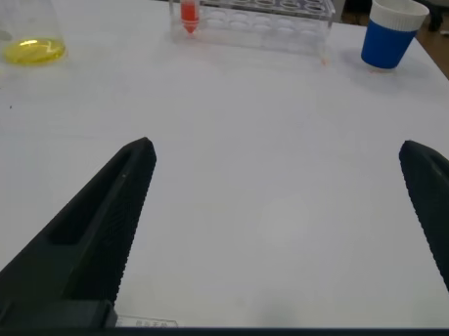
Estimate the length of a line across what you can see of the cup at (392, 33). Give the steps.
Physical size ≈ 6.5 cm
Edge pixels: (367, 28), (413, 38)
Apparent size = √((413 − 367)² + (38 − 28)²) = 47 px
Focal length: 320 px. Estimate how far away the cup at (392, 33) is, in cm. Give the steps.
Distance = focal length × physical size ÷ apparent size = 320 × 6.5 ÷ 47 = 44.3 cm
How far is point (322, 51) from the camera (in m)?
0.52
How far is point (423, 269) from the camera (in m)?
0.25
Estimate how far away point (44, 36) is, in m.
0.40
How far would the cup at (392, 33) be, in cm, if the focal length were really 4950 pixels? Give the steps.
Distance = focal length × physical size ÷ apparent size = 4950 × 6.5 ÷ 47 = 684.6 cm
